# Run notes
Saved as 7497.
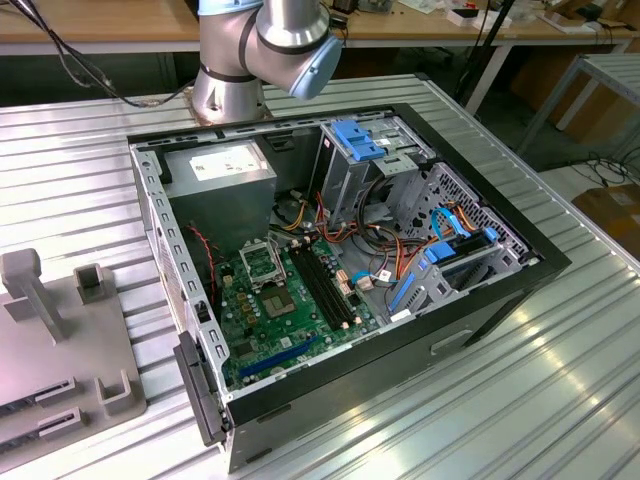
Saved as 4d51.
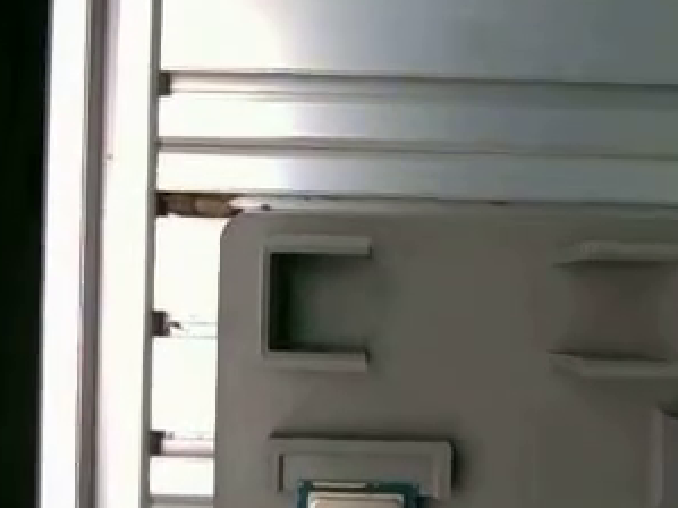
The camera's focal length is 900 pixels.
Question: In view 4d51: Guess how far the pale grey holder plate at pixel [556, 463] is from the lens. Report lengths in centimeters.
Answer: 29.0 cm.

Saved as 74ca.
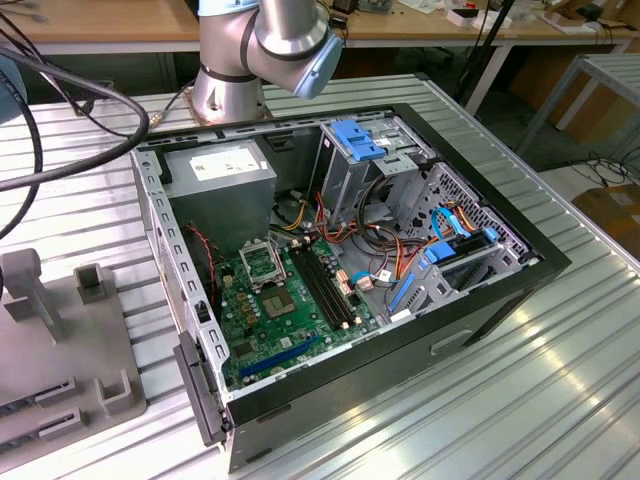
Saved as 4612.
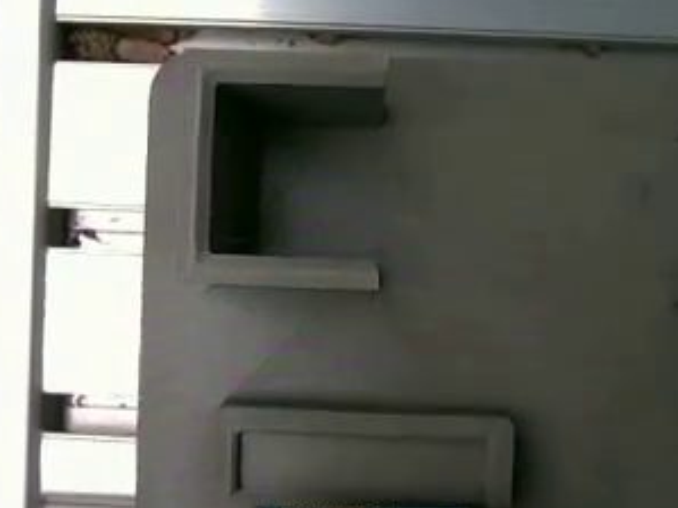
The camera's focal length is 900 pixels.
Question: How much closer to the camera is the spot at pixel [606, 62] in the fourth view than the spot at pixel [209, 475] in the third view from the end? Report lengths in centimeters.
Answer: 10.1 cm.

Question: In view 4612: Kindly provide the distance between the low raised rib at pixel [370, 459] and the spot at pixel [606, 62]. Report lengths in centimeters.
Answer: 9.8 cm.

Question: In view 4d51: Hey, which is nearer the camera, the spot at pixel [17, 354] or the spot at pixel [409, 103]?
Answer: The spot at pixel [409, 103].

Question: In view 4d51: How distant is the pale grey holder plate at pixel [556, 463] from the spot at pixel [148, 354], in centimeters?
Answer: 13.9 cm.

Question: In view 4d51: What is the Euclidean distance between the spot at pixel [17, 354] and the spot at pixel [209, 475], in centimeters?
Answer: 91.3 cm.

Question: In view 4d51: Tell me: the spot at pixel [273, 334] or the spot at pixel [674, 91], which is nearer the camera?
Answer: The spot at pixel [273, 334].

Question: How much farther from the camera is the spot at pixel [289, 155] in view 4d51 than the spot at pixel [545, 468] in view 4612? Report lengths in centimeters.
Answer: 11.8 cm.

